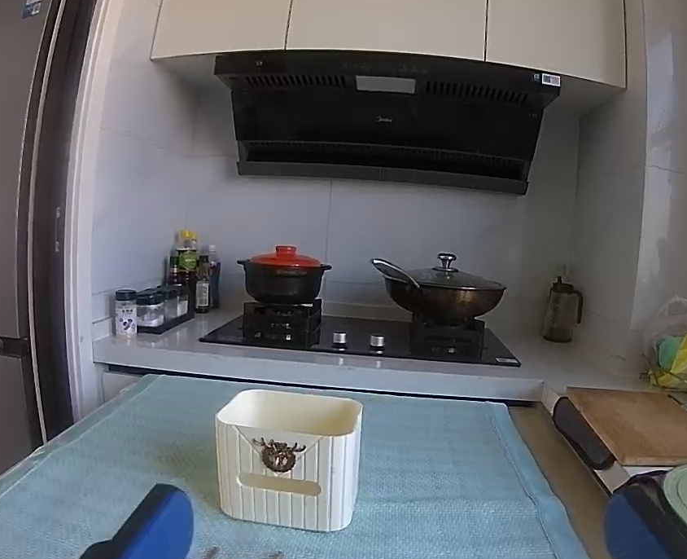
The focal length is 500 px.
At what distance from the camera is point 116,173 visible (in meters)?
1.14

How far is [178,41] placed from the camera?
3.930 feet

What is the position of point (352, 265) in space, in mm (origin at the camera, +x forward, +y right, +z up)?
(1584, 27, 45)

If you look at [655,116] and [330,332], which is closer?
[655,116]

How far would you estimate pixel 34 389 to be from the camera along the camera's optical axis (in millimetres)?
1039

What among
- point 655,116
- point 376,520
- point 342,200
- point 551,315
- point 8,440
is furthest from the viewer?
point 342,200

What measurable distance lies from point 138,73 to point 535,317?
1381mm

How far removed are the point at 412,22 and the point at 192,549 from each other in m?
1.19

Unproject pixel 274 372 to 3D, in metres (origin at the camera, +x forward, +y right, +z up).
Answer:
(1.029, -0.145, -0.192)

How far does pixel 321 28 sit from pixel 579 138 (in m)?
0.87

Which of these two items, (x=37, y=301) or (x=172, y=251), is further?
(x=172, y=251)

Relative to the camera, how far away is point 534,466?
70.0 centimetres

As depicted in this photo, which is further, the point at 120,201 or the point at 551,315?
the point at 551,315

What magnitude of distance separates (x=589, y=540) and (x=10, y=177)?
1.36 m

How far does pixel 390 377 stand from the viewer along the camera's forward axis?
3.303ft

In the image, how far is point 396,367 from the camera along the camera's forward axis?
1024 mm

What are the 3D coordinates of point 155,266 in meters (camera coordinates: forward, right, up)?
(1.408, -0.556, 0.049)

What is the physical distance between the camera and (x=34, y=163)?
97.5 cm

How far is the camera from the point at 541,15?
1093 millimetres

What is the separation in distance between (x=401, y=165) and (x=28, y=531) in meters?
1.30

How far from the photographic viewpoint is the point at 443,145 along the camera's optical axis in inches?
54.47

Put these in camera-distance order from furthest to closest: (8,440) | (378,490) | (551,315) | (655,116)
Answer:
(551,315), (8,440), (655,116), (378,490)

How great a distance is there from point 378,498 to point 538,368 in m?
0.61
